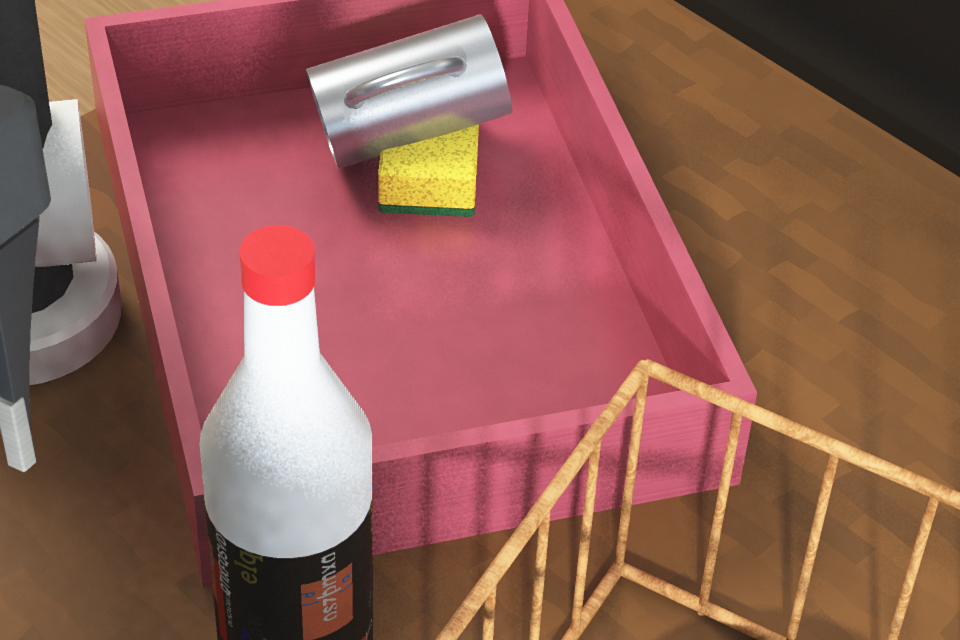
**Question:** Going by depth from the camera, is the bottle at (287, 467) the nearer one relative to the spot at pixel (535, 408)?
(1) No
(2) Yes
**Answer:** 2

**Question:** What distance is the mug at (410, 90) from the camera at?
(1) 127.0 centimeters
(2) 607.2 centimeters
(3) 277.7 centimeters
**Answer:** 1

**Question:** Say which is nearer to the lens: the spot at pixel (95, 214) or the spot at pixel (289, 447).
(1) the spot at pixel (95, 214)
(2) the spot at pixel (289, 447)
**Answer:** 2

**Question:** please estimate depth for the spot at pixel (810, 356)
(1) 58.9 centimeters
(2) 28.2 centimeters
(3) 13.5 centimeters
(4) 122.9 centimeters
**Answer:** 4

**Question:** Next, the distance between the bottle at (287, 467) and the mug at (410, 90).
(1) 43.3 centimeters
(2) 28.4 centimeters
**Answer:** 1

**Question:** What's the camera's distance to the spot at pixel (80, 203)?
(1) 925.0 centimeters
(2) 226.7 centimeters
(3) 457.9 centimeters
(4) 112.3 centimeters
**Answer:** 4

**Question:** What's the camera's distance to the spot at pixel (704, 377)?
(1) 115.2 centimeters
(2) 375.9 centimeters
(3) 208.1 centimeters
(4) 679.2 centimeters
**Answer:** 1

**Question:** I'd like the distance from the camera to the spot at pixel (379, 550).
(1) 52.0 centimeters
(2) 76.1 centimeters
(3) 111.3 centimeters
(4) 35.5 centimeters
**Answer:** 3

